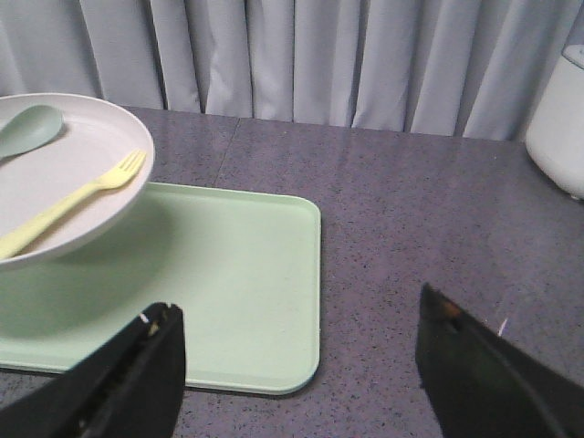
[request] In the photo, does the yellow fork seen at (124, 171) appear to the left of the hand? True or false?
[reply] true
[request] Q: how far are the fingertips from the pale grey-green spoon seen at (33, 127)? Roughly is fine. Reply in plain English.
[reply] About 44 cm straight-line.
[request] Distance, please: fingertips to the light green tray seen at (232, 255). Roughly is fine. Reply in plain English.
[reply] Close to 35 cm.
